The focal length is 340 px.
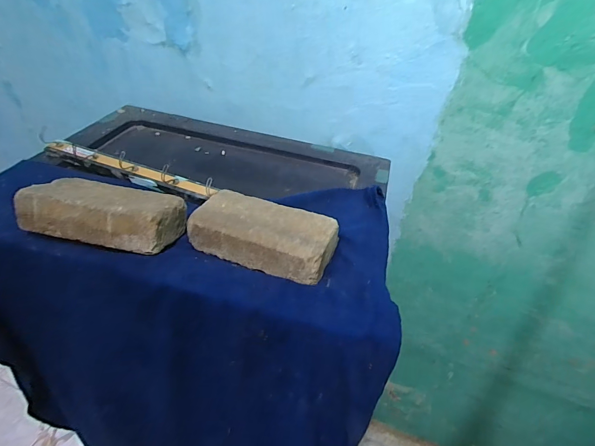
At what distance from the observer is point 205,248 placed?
1.700 feet

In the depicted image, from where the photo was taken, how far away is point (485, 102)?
2.268 ft

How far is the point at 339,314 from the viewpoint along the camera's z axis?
17.06 inches

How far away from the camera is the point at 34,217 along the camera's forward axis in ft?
1.55

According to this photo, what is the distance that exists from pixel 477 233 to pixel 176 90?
0.85 metres

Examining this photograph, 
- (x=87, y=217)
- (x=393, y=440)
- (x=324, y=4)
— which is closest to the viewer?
(x=87, y=217)

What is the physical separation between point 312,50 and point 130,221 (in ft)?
1.75

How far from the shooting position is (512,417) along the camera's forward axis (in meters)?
1.17

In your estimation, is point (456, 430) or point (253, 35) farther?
point (456, 430)

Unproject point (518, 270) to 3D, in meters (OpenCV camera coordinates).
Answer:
(0.556, 0.119, 0.865)

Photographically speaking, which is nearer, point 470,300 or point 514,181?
point 514,181

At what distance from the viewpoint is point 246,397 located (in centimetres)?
56.4

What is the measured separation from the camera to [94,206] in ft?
1.51

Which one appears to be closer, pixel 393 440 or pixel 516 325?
pixel 516 325

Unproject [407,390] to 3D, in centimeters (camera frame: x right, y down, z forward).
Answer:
(41.3, 62.7, 129.2)

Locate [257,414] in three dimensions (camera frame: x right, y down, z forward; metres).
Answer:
(-0.068, 0.321, 0.580)

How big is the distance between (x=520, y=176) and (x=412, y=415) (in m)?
1.06

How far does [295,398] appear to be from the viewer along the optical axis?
0.49 m

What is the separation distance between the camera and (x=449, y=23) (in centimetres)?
63.6

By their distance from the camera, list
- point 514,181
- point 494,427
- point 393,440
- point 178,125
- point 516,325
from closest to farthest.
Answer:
point 514,181 → point 178,125 → point 516,325 → point 494,427 → point 393,440

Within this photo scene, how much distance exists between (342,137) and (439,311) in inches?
23.86

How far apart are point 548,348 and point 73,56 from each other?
1557mm

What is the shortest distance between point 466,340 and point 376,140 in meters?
0.70
